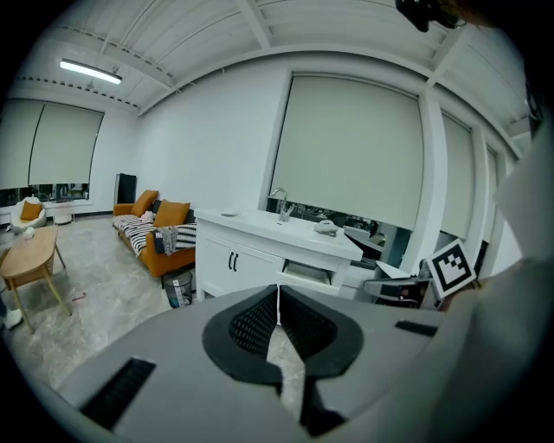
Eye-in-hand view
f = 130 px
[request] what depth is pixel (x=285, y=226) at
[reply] about 3.2 ft
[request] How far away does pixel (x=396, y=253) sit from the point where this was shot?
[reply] about 4.1 ft
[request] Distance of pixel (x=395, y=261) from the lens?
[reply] about 4.1 ft
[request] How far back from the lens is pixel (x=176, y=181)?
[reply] about 5.2 ft
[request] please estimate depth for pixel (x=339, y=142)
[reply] about 3.6 ft
